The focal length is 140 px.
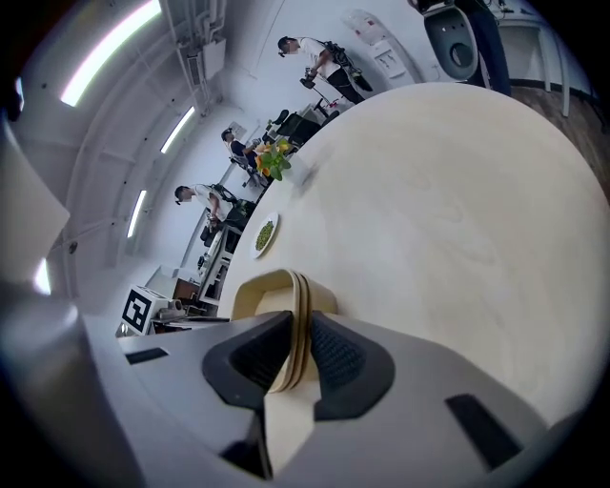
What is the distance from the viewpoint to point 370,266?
0.141 metres

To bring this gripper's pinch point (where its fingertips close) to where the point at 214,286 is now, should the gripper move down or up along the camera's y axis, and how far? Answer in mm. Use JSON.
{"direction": "down", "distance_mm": 1649}

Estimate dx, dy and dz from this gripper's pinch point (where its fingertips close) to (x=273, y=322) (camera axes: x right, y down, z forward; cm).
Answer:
(-1.4, 0.2, -2.2)

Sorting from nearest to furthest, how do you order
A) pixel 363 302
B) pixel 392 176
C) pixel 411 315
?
pixel 411 315
pixel 363 302
pixel 392 176

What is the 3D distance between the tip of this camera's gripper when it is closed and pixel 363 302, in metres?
0.070

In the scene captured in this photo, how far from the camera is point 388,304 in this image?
111 millimetres

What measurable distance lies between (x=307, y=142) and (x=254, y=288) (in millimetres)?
654

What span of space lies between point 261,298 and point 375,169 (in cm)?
25.9

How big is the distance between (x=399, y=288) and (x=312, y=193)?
0.854 ft

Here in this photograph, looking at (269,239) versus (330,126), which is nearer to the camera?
(269,239)

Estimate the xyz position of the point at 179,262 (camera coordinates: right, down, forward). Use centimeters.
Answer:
(-430.4, 84.4, 394.9)

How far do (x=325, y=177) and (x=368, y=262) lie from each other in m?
0.222

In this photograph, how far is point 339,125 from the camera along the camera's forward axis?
1.275 ft

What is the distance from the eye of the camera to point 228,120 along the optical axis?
143.14 inches

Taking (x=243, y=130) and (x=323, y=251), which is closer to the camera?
(x=323, y=251)

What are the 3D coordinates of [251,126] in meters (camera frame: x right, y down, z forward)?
(-1.860, -3.871, 4.028)

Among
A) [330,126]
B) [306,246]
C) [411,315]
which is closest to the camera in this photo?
[411,315]

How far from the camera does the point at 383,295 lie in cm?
11.7

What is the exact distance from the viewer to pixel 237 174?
4.259 metres

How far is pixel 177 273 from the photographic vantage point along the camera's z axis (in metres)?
3.976

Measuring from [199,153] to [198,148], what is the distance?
201 mm

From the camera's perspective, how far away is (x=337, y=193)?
23.7 centimetres

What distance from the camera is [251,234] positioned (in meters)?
0.591

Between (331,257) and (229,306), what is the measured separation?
46.3 cm

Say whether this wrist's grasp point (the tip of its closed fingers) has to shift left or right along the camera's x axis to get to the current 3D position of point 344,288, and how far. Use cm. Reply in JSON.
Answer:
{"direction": "right", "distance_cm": 5.2}

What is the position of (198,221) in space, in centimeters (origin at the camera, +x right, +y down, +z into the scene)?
(-342.9, -53.2, 398.2)

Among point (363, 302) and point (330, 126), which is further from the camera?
point (330, 126)
